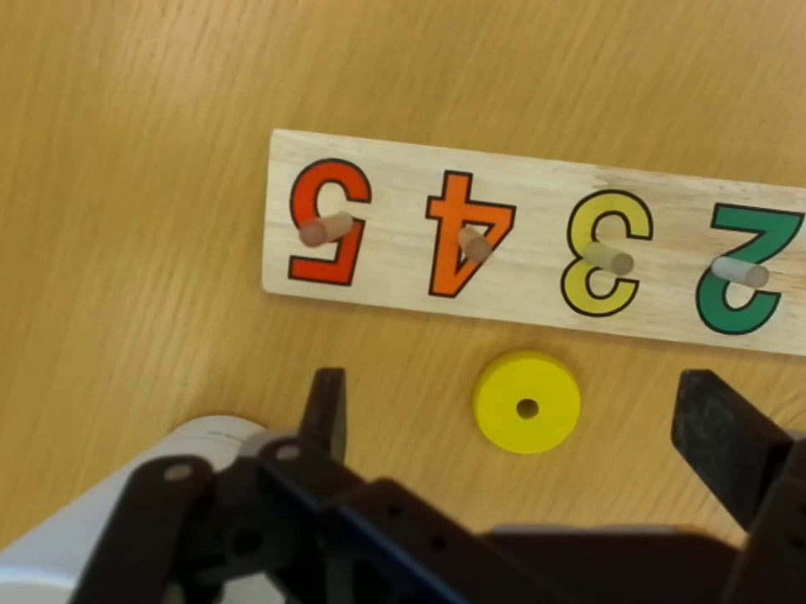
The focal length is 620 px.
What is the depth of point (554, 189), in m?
0.196
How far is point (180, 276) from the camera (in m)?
0.220
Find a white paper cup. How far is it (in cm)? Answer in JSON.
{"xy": [30, 573], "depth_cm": 13.0}
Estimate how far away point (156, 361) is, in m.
0.227
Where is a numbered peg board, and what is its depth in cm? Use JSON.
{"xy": [546, 206], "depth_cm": 19.7}
